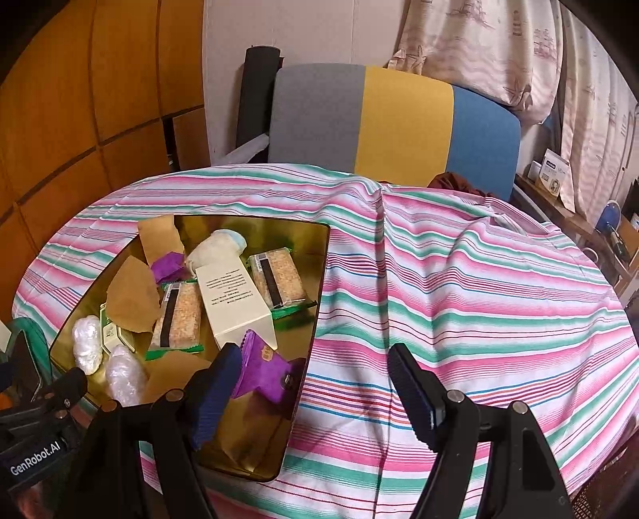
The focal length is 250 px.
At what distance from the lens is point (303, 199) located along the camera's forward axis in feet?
1.445

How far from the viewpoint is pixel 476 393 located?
0.610 feet

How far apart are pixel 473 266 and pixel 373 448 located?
30.8cm

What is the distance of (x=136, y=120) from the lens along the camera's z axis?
2.079 feet

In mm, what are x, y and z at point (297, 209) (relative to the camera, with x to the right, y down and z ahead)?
(-28, -120, 415)

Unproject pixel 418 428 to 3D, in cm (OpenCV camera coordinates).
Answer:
(3.7, 5.3, 6.9)

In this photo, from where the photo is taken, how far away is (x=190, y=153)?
1065 mm

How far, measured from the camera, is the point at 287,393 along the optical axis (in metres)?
0.176

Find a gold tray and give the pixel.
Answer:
[317,280]

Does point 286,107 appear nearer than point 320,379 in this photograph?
No

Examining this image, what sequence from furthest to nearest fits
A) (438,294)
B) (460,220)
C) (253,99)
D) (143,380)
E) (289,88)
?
(253,99) > (289,88) > (460,220) > (438,294) > (143,380)

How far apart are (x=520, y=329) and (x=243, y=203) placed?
49.6 cm

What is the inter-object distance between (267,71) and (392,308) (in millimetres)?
1142

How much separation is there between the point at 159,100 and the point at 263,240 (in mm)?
1030

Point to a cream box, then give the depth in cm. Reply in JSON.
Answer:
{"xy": [236, 298], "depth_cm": 20.4}

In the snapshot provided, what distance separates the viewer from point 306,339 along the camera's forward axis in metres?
0.237

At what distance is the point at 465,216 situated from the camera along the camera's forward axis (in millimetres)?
431

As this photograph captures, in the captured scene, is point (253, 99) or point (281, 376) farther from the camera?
point (253, 99)

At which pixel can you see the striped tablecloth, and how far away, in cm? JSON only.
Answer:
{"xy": [459, 288], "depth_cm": 28.3}

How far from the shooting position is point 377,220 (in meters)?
0.391
